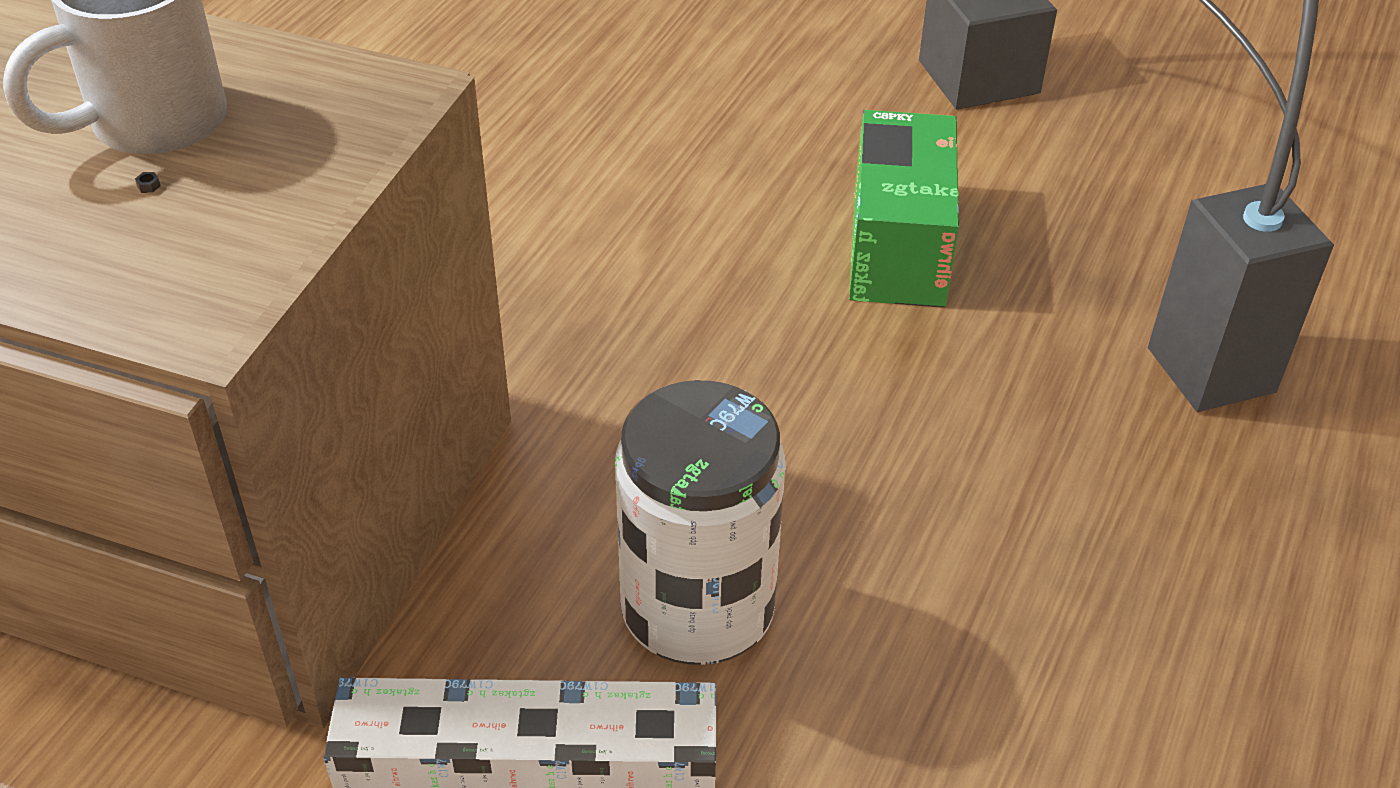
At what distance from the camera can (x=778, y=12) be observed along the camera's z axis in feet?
4.398

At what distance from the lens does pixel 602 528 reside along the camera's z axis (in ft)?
3.089

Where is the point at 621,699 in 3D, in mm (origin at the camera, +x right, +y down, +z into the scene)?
(-41, 158, 815)

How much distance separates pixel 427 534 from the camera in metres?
0.914

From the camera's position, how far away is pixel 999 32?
120.2 centimetres

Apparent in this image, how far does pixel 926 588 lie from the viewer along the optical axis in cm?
91.3

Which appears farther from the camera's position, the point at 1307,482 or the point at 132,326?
the point at 1307,482

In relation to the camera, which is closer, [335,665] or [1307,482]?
[335,665]

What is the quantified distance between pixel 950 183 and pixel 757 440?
13.47 inches

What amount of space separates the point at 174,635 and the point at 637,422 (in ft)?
0.851

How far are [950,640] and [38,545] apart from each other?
486 mm

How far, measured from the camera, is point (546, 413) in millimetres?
1007

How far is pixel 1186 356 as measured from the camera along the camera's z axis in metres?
1.009

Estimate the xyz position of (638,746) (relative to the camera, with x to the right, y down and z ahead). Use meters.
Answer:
(-0.031, 0.178, 0.795)

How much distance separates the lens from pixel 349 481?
79.5cm

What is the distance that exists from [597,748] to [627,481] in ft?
0.444

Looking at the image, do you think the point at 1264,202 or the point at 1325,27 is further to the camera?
the point at 1325,27
